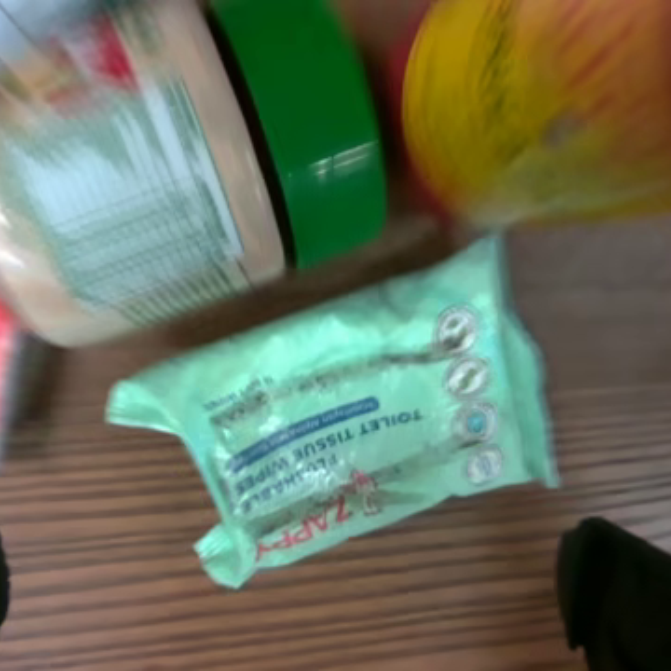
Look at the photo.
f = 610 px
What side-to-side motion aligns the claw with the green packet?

Right: 20 mm

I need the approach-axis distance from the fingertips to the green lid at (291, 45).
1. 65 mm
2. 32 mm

1

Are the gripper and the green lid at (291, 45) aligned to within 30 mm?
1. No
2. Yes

1

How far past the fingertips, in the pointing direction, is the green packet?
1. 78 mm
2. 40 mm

1

